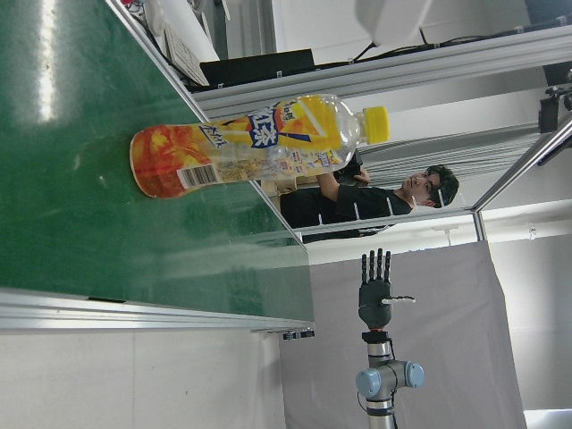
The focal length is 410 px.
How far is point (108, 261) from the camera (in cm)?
29.8
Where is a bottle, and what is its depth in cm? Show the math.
Location: (308, 134)
Endpoints: (253, 113), (267, 178)
Span in the image = √((267 - 253)² + (178 - 113)²) = 66 px
Real span ≈ 5.8 cm
Depth = focal length · real span / span in the image = 410 · 5.8 / 66 = 36.0 cm
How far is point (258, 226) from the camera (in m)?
0.828
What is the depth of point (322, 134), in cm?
33.4
